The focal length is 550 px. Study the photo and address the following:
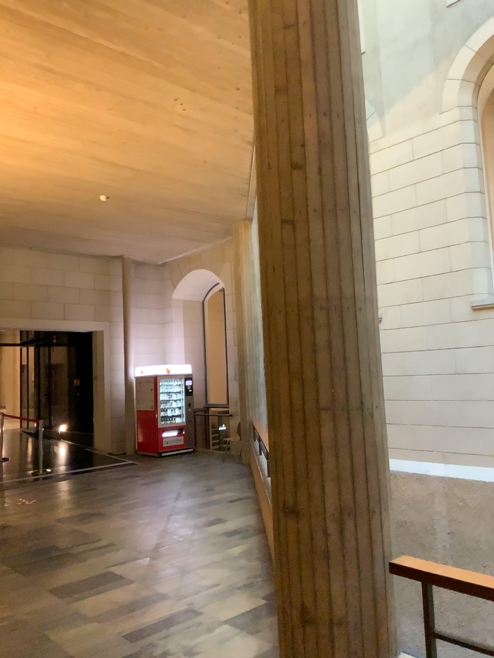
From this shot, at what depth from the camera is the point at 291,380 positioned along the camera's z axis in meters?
2.39

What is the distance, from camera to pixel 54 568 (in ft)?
15.9

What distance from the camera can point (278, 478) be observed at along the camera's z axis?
2.41 meters

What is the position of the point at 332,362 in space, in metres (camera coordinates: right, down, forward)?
(0.36, 0.17, 2.31)

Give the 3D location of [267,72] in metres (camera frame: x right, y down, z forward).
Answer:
(0.10, -1.17, 2.56)

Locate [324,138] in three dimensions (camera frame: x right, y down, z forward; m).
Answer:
(0.34, -0.81, 2.41)

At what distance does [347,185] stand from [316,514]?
142 centimetres

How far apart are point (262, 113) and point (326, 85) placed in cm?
32

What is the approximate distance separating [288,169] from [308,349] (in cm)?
81

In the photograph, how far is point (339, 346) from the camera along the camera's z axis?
2.32m

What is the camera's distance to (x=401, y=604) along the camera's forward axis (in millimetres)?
2496

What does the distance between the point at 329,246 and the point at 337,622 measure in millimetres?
1544

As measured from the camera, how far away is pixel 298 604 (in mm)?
2293

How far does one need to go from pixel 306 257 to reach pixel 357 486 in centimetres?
99

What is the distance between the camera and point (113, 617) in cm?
391

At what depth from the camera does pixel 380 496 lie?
230cm

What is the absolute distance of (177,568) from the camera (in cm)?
473
